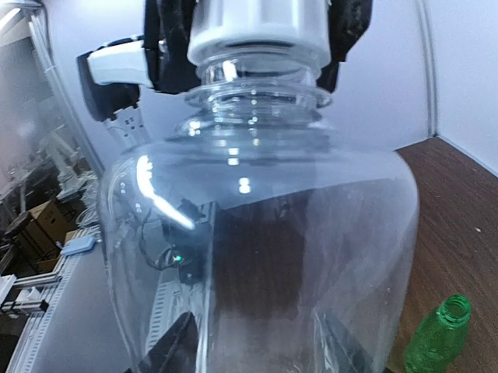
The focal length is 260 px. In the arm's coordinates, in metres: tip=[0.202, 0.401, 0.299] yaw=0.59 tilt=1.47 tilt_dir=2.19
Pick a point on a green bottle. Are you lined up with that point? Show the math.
Green bottle: at (438, 341)
Spot straight below the gripper: below the picture
Offset right in the picture ≈ 0.131 m
Offset up in the picture ≈ 0.027 m
Picture right, in the arm's axes = (cos(yaw), sin(yaw)) = (cos(0.59), sin(0.59)) = (0.831, 0.556)
Picture up, in the arm's axes = (-sin(yaw), cos(yaw)) = (-0.556, 0.831)
Move = offset right × picture right + offset up × picture up = 0.131 × (0.831, 0.556) + 0.027 × (-0.556, 0.831) = (0.094, 0.095) m
Target = tip + move = (0.202, 0.401) + (0.094, 0.095) = (0.296, 0.496) m
Length of the move = √(0.094² + 0.095²) = 0.134 m
Lined up (within 0.02 m)? 0.134 ≥ 0.02, so no
